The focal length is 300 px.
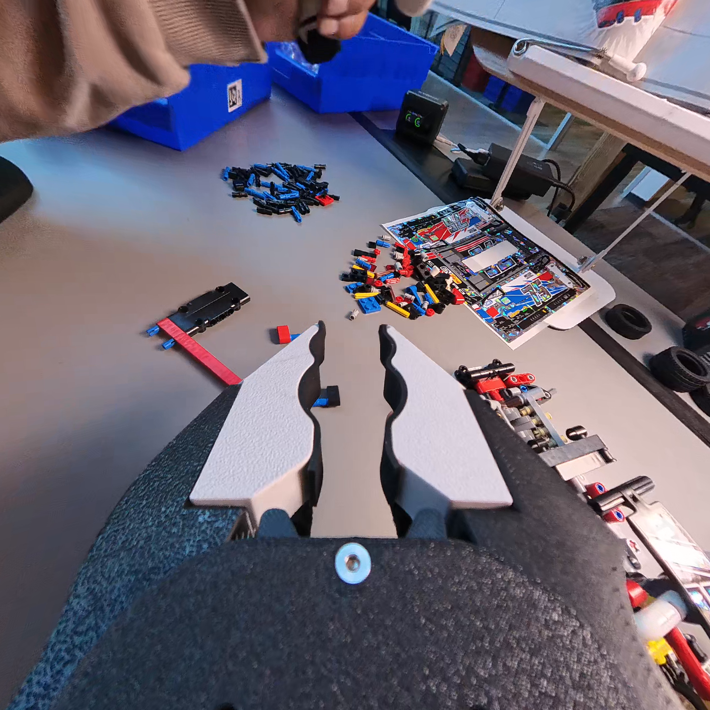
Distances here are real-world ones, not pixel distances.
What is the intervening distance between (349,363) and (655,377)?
31.7cm

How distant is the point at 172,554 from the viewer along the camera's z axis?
0.177 ft

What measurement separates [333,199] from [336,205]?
12mm

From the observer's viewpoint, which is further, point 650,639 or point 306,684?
point 650,639

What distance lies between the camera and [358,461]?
18.9cm

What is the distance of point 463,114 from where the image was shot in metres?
3.32

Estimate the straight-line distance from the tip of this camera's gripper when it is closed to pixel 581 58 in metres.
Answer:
0.30

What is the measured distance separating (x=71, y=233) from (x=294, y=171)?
0.795 feet

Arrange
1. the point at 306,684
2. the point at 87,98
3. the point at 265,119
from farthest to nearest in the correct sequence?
the point at 265,119 > the point at 87,98 > the point at 306,684

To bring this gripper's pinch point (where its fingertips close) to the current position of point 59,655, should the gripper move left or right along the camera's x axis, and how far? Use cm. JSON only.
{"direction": "left", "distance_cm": 4.3}

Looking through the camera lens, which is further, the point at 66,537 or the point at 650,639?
the point at 66,537

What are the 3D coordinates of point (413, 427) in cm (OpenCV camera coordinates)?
(1.6, 1.9, 8.0)

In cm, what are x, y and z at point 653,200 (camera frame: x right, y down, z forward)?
(275.1, -142.4, 274.1)

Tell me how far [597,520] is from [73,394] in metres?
0.28

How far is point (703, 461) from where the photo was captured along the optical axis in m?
0.25

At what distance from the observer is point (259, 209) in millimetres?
315

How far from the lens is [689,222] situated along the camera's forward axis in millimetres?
2662

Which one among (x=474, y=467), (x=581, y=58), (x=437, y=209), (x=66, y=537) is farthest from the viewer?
(x=437, y=209)

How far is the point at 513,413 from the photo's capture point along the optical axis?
195mm

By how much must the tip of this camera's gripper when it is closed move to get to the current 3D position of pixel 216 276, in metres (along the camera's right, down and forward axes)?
(-0.118, -0.052, 0.100)

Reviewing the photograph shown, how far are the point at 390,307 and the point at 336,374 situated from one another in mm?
91

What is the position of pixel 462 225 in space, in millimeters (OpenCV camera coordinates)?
(137, -166, 379)

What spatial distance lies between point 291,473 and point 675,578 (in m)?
0.16

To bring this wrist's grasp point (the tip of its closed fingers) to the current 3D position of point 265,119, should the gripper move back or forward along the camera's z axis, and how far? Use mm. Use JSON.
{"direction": "forward", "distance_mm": 303}

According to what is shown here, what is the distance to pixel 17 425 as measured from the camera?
0.16 metres

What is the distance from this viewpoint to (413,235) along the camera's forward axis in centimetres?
35.4

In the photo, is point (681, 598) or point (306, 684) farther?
point (681, 598)
